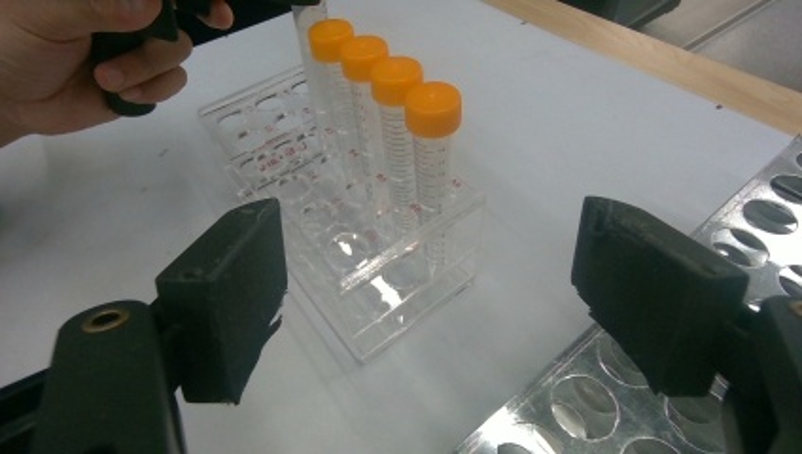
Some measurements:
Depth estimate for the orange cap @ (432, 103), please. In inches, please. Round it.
About 6 inches
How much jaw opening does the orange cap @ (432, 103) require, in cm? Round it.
About 2 centimetres
